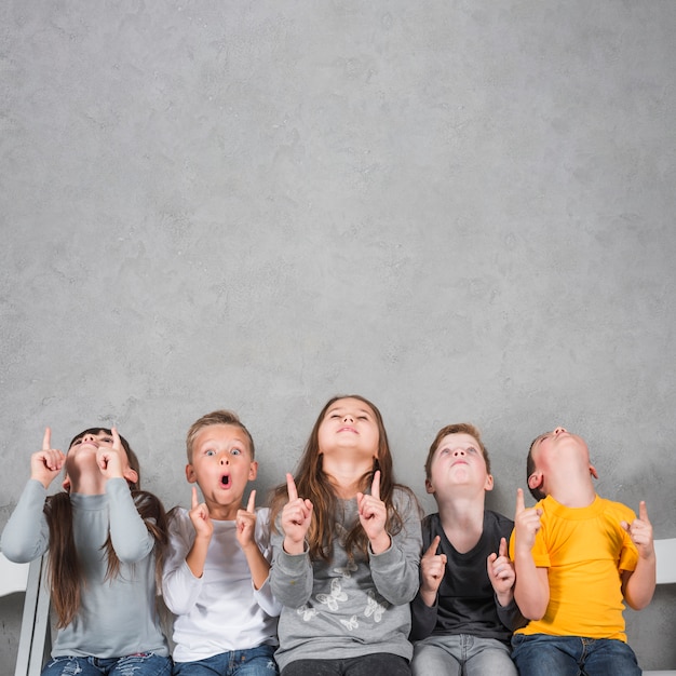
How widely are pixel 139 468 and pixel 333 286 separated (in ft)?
2.42

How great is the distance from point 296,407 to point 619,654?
105 cm

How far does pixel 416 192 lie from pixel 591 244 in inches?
20.9

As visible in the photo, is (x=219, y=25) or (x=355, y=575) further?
(x=219, y=25)

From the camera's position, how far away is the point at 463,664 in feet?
7.09

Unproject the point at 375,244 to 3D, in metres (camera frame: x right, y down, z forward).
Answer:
(0.11, -0.27, 2.68)

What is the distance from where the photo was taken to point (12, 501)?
2.56 m

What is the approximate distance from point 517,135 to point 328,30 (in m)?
0.63

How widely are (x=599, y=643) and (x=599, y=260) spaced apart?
3.65ft

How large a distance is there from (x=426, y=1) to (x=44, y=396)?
1587mm

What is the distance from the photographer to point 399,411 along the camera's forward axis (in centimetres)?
264

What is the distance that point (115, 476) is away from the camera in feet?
6.99

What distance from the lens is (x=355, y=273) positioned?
2674 mm

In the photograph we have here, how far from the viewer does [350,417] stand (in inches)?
90.4

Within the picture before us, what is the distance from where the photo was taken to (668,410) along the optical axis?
8.81ft

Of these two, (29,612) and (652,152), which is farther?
(652,152)

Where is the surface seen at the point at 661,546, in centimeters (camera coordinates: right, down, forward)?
(86, 56, 250)

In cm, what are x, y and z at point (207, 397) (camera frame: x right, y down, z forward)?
(-36, 17, 261)

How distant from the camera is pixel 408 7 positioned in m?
2.76

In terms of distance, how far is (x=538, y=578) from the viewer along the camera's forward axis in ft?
6.89
